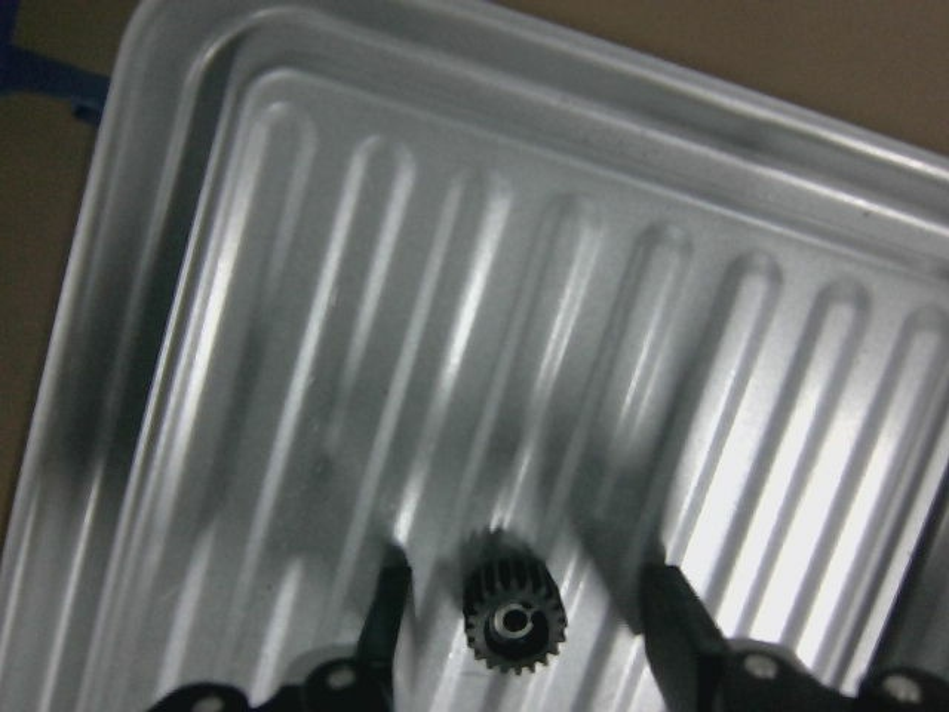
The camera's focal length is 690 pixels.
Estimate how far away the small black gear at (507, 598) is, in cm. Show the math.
Actual size ≈ 2.3 cm
Opposite edges: (495, 559), (529, 668)
Size in pixels = √((529 - 495)² + (668 - 559)²) = 114 px
Distance from the camera = focal length × actual size / size in pixels = 690 × 2.3 / 114 = 13.9 cm
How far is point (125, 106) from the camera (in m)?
0.131
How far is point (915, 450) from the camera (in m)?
0.153
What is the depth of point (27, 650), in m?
0.150
